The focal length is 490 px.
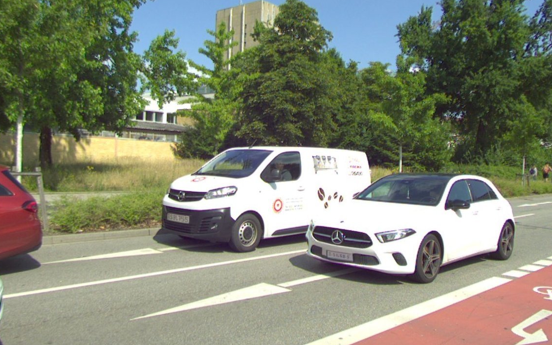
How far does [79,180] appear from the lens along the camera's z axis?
16.5 metres

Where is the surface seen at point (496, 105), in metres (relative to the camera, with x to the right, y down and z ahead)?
(18.82, -5.58, 43.26)

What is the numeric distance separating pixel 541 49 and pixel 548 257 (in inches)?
1771

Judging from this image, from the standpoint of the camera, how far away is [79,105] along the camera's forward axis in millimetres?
15001

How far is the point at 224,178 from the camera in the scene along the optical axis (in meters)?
8.42

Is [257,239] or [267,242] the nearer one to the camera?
[257,239]

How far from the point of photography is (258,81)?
30.6 meters

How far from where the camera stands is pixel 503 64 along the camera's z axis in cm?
4270

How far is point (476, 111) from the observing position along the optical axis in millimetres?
46541

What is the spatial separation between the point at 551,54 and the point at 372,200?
42.7m

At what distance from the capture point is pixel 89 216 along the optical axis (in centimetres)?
941

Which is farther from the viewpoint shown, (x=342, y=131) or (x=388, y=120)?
(x=342, y=131)

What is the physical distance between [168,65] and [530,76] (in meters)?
35.6

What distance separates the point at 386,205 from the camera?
711 centimetres

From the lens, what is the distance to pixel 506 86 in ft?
141

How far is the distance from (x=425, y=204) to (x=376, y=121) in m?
11.4

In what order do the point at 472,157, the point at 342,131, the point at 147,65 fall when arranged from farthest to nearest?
the point at 472,157
the point at 342,131
the point at 147,65

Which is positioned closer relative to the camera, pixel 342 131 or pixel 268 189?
pixel 268 189

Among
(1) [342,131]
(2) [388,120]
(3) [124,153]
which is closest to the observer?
(2) [388,120]

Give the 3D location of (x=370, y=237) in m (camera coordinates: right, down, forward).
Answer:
(1.22, 0.81, 6.45)

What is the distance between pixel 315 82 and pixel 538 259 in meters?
22.2

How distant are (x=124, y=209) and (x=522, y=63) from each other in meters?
42.2

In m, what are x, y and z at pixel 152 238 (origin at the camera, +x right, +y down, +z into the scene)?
(-2.43, 1.25, 9.41)
